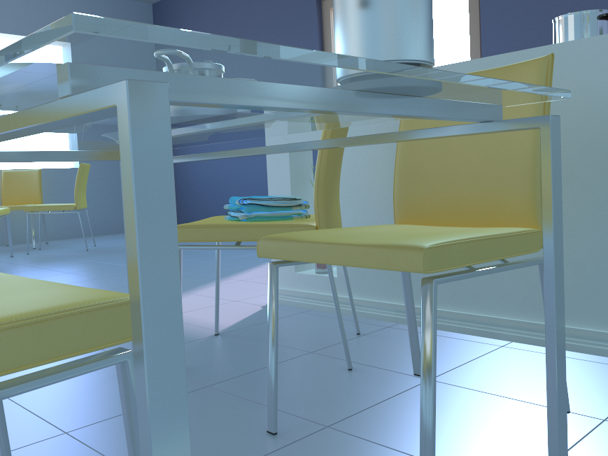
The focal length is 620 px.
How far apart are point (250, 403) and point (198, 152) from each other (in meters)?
5.31

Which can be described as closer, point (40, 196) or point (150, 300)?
point (150, 300)

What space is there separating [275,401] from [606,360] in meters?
0.88

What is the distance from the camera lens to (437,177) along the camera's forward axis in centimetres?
133

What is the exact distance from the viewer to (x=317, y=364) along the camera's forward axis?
1623mm

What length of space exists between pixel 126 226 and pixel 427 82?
14.9 inches

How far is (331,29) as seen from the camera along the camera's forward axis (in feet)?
16.7

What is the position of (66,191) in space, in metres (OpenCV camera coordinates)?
(-2.38, -0.36, 6.17)

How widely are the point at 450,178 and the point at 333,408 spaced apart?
543mm

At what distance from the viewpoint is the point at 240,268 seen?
138 inches

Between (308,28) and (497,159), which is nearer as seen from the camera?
(497,159)

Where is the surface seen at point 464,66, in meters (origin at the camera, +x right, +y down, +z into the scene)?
(0.46, -0.47, 1.79)

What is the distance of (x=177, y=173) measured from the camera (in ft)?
22.2

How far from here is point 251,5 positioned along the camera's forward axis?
5665mm

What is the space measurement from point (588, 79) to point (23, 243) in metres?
5.53

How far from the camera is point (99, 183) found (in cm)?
642

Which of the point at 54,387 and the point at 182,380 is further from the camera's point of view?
the point at 54,387

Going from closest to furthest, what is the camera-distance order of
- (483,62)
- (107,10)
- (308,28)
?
1. (483,62)
2. (308,28)
3. (107,10)

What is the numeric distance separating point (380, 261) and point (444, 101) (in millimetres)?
268

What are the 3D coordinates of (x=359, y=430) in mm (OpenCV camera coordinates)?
(105, 387, 1193)

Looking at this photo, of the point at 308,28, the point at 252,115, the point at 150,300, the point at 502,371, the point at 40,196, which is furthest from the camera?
the point at 40,196

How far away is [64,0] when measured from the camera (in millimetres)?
6114

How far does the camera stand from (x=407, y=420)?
4.04 feet
